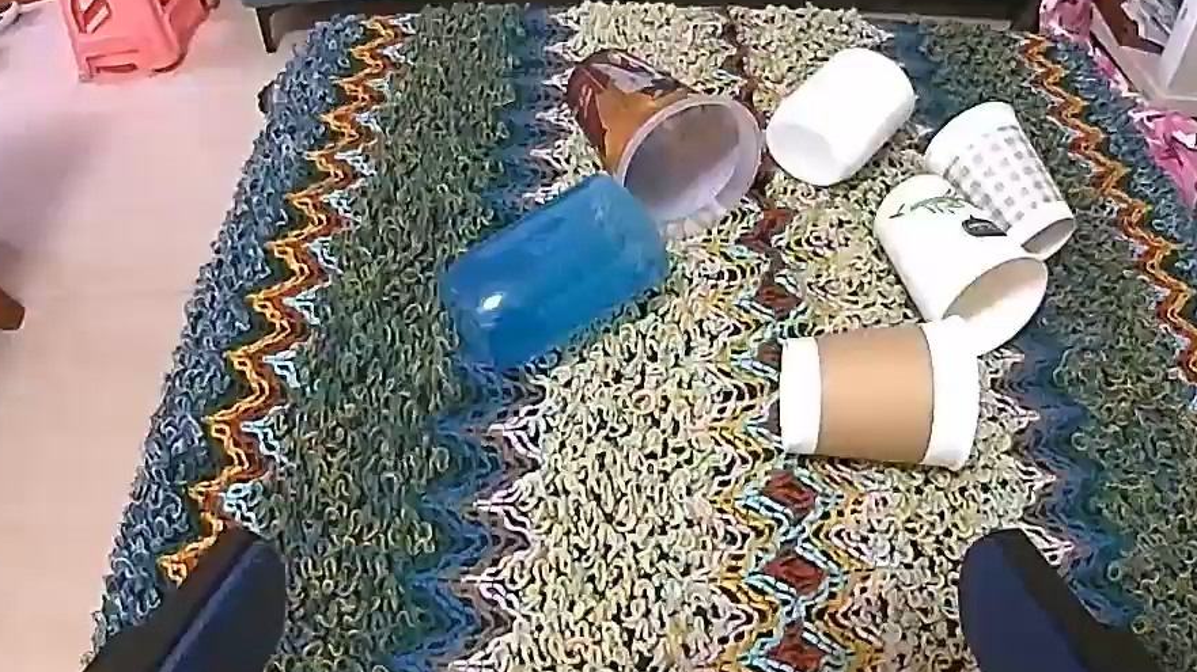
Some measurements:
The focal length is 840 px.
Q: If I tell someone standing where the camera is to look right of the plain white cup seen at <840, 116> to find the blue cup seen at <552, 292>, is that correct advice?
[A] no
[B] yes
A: A
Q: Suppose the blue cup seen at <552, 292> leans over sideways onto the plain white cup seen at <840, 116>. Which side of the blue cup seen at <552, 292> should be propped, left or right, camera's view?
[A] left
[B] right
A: B
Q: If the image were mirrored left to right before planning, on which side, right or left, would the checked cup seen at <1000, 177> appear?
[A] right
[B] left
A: B
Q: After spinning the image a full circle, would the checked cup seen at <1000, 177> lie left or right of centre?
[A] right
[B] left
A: A
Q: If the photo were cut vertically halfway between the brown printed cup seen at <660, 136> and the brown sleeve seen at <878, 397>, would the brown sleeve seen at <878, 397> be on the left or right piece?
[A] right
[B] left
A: A
